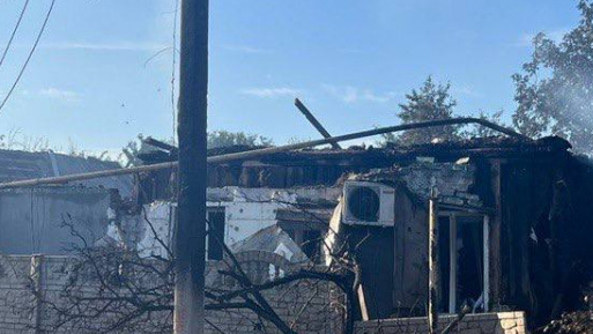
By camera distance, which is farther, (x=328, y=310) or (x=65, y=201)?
(x=65, y=201)

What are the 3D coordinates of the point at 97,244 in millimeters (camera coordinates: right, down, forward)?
(-2481, 966, 11451)

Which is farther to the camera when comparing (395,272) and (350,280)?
(395,272)

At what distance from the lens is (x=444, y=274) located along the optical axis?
49.8 feet

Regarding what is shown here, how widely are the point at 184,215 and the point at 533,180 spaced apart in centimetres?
913

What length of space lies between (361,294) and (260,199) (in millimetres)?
6058

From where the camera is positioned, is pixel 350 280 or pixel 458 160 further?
pixel 458 160

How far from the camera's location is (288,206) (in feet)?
53.4

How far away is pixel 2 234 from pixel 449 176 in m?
12.9

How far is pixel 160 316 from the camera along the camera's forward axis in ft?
37.8

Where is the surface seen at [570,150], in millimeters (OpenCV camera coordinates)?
(4547, -269, 15612)

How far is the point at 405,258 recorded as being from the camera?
575 inches

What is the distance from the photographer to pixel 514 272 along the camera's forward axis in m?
15.1

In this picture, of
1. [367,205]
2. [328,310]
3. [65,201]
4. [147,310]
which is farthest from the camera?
[65,201]

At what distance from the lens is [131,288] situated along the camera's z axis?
29.3ft

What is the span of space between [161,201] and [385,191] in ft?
16.2

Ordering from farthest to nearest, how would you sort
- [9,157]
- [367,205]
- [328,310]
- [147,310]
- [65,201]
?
[9,157] → [65,201] → [367,205] → [328,310] → [147,310]

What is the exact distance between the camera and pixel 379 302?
14.4 meters

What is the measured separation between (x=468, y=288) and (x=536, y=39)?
21.8 metres

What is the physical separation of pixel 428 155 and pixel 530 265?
2.42 metres

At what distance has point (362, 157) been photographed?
15.9 metres

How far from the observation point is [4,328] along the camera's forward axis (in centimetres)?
1278

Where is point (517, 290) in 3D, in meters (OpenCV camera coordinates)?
(3.54, 1.99, 15.07)
